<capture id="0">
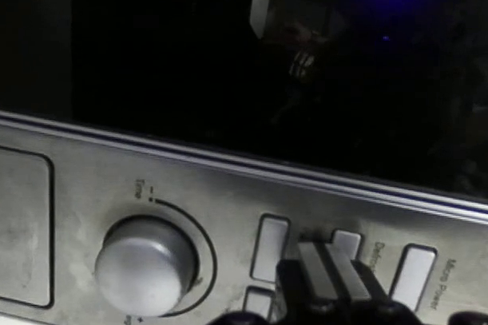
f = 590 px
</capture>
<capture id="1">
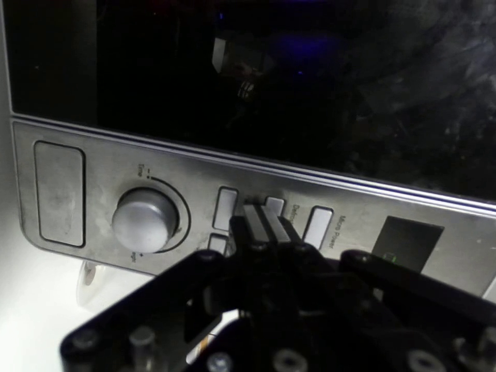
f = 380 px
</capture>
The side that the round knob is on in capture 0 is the left.
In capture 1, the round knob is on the left.
